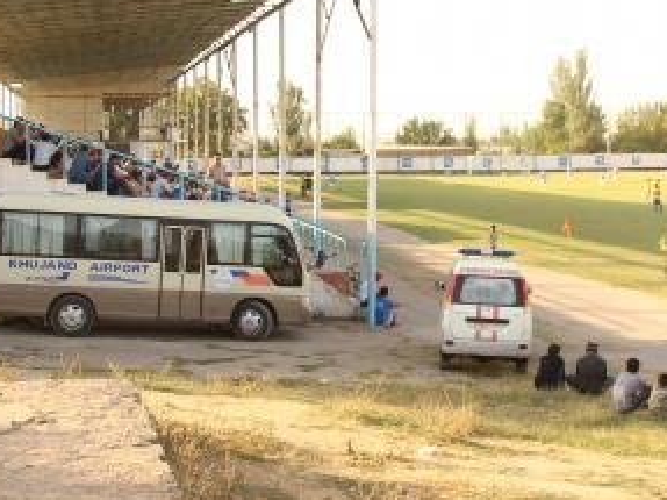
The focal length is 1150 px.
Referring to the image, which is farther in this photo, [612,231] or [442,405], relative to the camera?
[612,231]

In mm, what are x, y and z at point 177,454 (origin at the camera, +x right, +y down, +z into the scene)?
(-1288, 1693, 9812)

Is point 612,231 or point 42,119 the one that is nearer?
point 612,231

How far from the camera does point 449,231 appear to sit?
48790 millimetres

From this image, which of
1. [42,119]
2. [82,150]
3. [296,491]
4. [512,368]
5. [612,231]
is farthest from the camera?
[42,119]

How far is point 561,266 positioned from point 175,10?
552 inches

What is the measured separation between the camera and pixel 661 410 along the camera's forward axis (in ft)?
50.1

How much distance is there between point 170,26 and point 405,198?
129 ft

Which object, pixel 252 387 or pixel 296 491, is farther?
pixel 252 387

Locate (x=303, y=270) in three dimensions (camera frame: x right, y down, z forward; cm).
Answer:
(-55, 38, 2154)

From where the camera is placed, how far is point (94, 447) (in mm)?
9627

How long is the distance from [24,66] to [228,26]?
49.1 feet

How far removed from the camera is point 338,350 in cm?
2072

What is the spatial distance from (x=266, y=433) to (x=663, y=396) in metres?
6.31

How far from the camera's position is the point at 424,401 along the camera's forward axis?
15.2 m

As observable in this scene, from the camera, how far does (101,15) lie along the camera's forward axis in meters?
33.8

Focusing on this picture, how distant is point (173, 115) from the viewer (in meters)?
67.5

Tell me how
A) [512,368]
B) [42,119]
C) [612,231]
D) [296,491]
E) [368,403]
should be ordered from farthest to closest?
[42,119] → [612,231] → [512,368] → [368,403] → [296,491]

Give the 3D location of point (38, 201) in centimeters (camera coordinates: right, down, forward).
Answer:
(-532, -90, 2111)

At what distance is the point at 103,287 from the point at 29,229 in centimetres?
167

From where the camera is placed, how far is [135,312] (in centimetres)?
2127

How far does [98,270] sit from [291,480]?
39.1ft

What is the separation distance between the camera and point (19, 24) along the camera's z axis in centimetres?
3515
